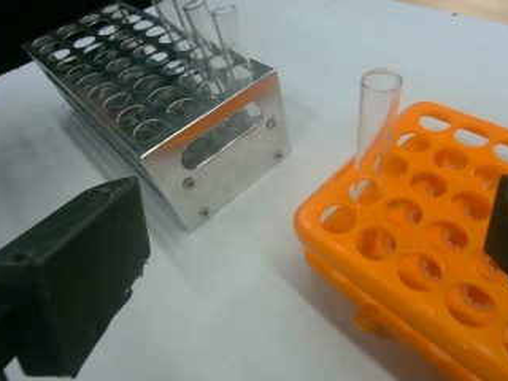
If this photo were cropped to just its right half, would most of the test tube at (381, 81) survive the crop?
Yes

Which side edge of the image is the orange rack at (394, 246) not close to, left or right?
Left

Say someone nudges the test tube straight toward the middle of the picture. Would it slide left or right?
Left

